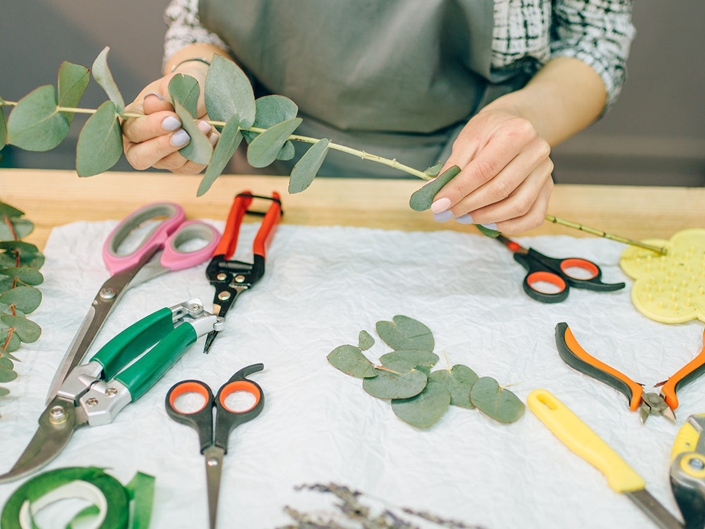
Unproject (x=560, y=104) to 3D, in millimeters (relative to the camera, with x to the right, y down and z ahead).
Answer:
(283, -217, 812)

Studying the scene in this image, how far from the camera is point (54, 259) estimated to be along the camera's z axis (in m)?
0.77

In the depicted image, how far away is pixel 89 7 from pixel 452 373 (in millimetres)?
1150

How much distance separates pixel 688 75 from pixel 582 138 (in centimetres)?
27

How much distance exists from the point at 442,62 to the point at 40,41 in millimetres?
934

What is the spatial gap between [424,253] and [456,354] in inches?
7.2

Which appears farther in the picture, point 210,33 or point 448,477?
point 210,33

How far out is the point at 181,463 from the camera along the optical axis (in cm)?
54

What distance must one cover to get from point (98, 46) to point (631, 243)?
3.83 feet

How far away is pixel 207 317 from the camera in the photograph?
0.65 metres

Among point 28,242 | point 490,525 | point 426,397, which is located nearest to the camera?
point 490,525

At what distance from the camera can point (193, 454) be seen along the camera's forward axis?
1.78 feet

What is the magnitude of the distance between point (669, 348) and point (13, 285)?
72 centimetres

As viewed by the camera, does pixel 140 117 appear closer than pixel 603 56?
Yes

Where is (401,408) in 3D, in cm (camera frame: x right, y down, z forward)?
(5, 13, 57)

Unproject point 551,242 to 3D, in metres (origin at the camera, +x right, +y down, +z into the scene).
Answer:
(0.26, -0.03, 0.78)

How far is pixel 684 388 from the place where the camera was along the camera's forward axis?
59 centimetres

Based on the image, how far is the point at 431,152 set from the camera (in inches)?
39.2

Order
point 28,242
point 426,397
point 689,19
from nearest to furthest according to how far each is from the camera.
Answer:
point 426,397, point 28,242, point 689,19

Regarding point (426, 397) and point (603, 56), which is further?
point (603, 56)

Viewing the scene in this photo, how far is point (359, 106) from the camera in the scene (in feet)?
3.01

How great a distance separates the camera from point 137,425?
1.86 ft

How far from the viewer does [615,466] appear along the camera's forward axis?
500mm
